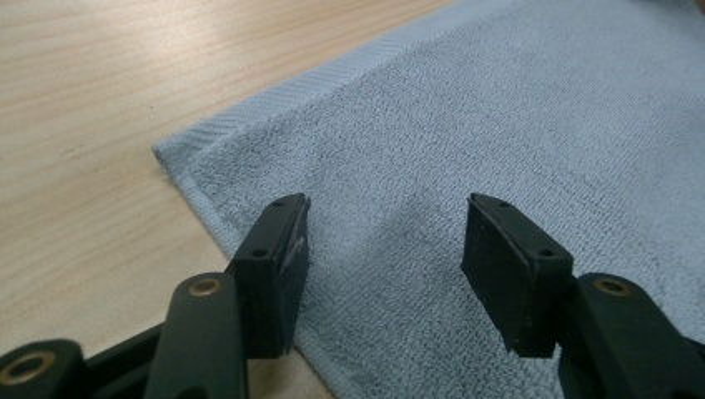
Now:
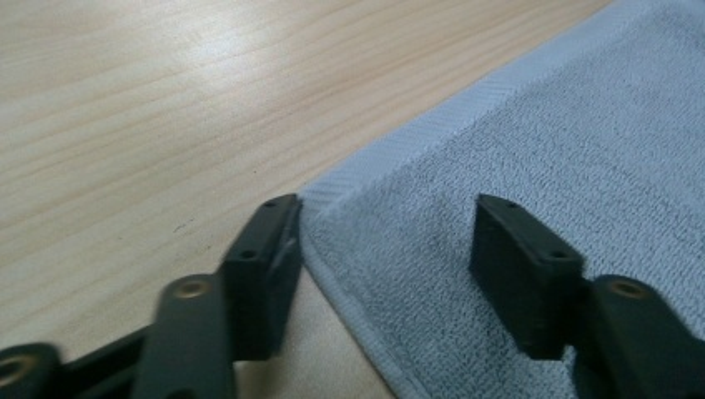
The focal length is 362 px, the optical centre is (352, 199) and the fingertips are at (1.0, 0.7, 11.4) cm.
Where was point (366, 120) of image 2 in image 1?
[269, 67]
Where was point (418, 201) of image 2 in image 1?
[300, 141]
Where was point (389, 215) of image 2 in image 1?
[271, 152]
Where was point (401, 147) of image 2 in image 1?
[291, 94]
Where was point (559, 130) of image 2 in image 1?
[442, 83]
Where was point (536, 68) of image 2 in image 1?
[429, 30]
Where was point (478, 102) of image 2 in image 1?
[370, 57]
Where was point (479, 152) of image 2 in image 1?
[365, 99]
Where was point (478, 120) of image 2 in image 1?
[367, 72]
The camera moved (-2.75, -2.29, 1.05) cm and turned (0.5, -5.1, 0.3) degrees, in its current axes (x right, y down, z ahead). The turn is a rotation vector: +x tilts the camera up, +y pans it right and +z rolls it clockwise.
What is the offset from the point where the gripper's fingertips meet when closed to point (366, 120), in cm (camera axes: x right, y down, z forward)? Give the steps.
Match in image 1: (269, 67)
Lens distortion: small
With the camera's turn undone = (269, 67) rotated by (-0.5, 5.1, -0.3) degrees = (302, 73)
Parallax in x = 302 - 366 = -64 px
Pixels from centre = 302 - 352 = -50 px
Depth = (focal length · move right - pixels from centre · move ahead) / parallax = (362 · (-2.75) - (-50) · 1.05) / (-64) = (-995.5 - (-52.5)) / (-64) = -943 / (-64) = 14.7 cm
Right of the camera = (x - centre x) · depth / focal length = (366 - 352) · 14.7 / 362 = 0.6 cm
Down from the camera = (y - centre y) · depth / focal length = (120 - 199) · 14.7 / 362 = -3.2 cm
Offset = (right, down, depth) - fingertips = (0.6, -3.2, 14.7) - (1.0, 0.7, 11.4) = (-0.4, -3.9, 3.3) cm
Would the fingertips close on that exact spot? no
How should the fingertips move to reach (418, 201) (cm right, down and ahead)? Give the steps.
Match in image 1: (300, 141)
Lens distortion: small
With the camera's turn undone = (300, 141) rotated by (-0.5, 5.1, -0.3) degrees = (332, 145)
Parallax in x = 332 - 418 = -86 px
Pixels from centre = 332 - 352 = -20 px
Depth = (focal length · move right - pixels from centre · move ahead) / parallax = (362 · (-2.75) - (-20) · 1.05) / (-86) = (-995.5 - (-21)) / (-86) = -974.5 / (-86) = 11.3 cm
Right of the camera = (x - centre x) · depth / focal length = (418 - 352) · 11.3 / 362 = 2.1 cm
Down from the camera = (y - centre y) · depth / focal length = (201 - 199) · 11.3 / 362 = 0.1 cm
Offset = (right, down, depth) - fingertips = (2.1, 0.1, 11.3) - (1.0, 0.7, 11.4) = (1.1, -0.6, -0.1) cm
Would the fingertips close on that exact spot? yes
